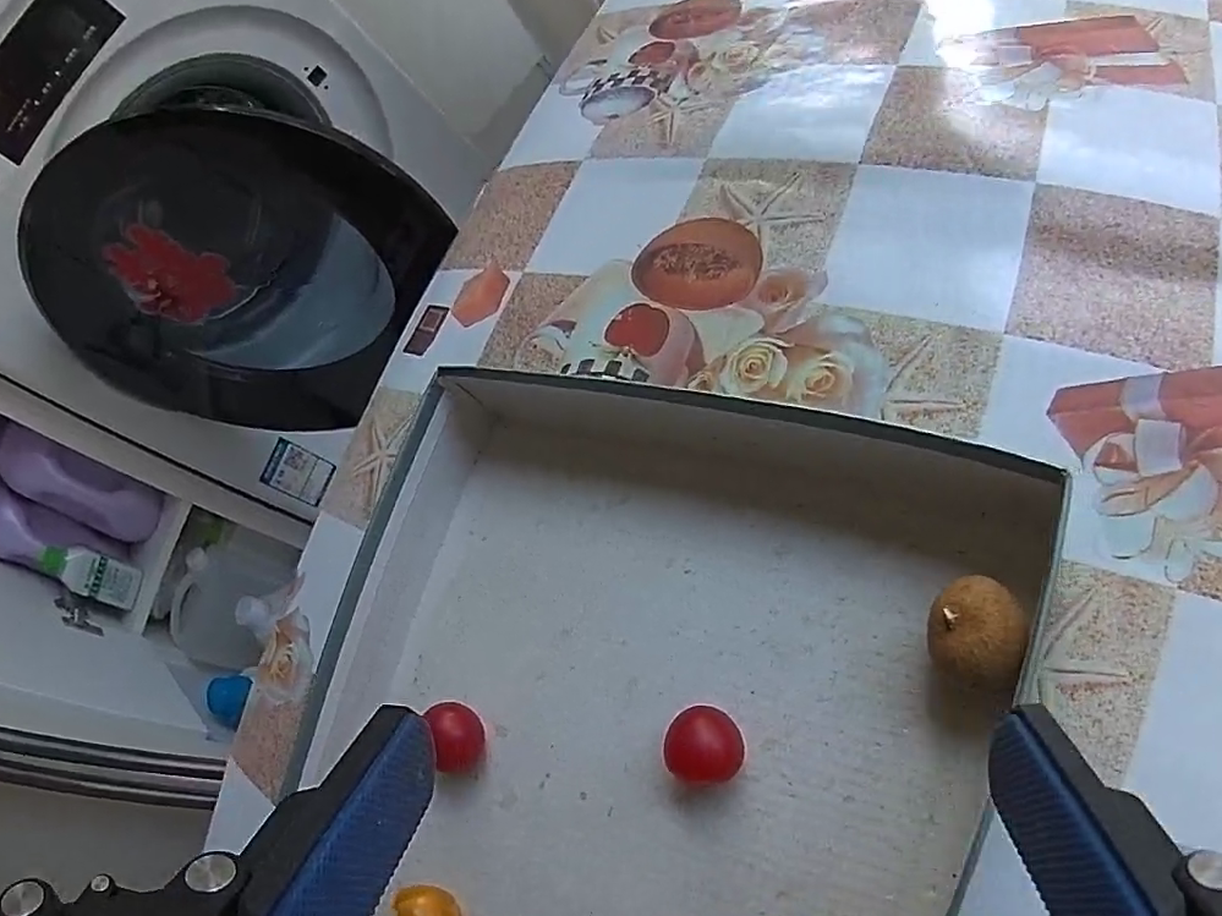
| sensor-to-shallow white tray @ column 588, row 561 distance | 241 millimetres |
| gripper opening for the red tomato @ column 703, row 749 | 21 millimetres |
